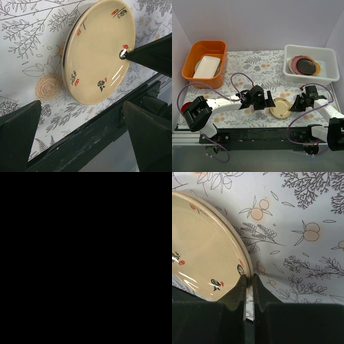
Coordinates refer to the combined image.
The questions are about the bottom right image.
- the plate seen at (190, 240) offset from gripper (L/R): Left: 7.7 cm.
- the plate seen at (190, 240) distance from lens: 18.1 cm.
